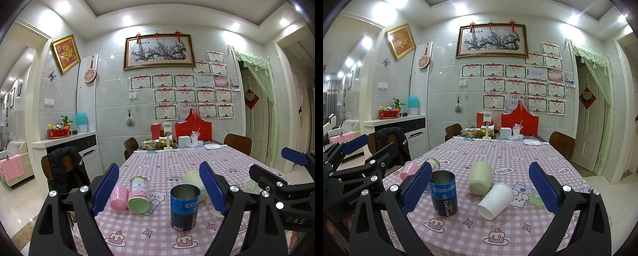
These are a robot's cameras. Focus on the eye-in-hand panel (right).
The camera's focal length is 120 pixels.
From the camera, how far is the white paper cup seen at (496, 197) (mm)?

approximately 258 millimeters

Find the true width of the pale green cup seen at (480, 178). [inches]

approximately 2.8 inches

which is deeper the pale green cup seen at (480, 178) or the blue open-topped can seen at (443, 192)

the pale green cup

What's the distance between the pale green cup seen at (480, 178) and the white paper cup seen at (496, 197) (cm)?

approximately 8.9 centimeters

